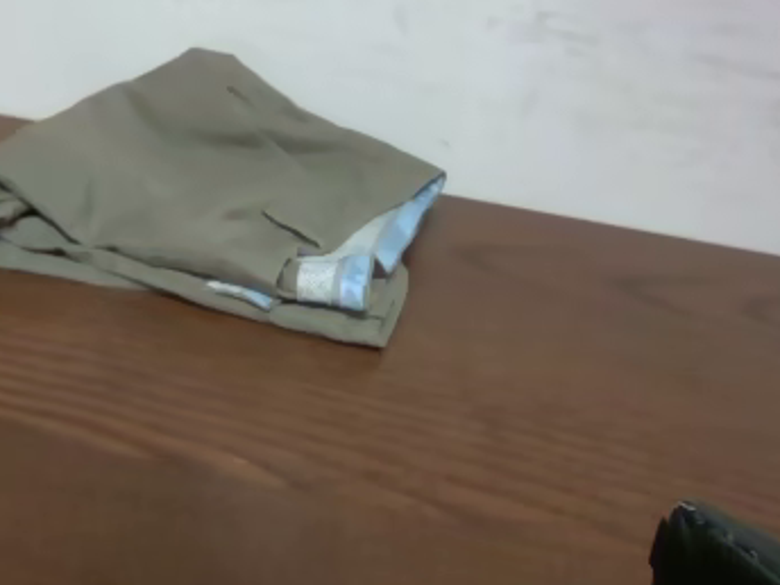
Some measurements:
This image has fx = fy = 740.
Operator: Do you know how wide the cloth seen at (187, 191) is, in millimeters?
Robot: About 265 millimeters.
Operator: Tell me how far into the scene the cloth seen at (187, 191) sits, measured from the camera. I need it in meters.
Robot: About 0.478 meters.
